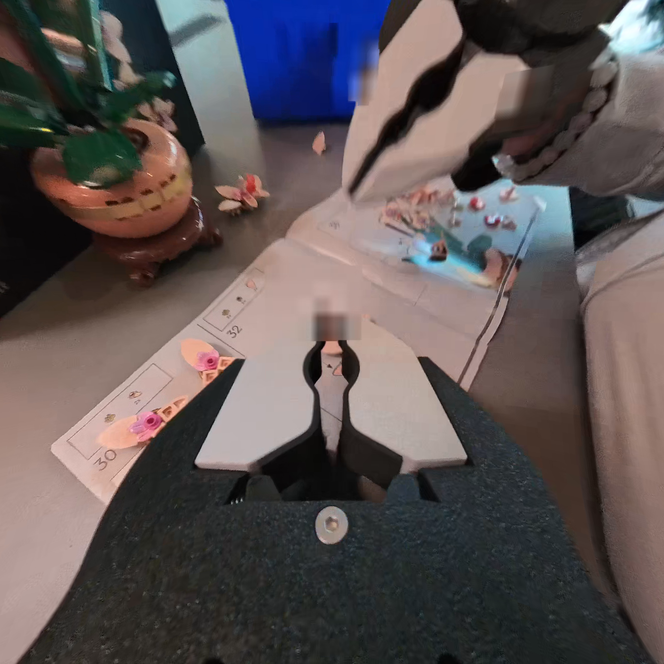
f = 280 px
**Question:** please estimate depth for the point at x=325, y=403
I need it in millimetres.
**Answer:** 167 mm

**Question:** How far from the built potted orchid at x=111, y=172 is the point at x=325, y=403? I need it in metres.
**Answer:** 0.158 m

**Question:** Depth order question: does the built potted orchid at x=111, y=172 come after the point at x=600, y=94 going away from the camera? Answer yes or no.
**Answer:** No

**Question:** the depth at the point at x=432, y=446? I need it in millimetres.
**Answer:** 67 mm

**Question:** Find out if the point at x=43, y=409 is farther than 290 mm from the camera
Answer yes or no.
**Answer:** No

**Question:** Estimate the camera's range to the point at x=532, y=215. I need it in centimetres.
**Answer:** 26.7 cm

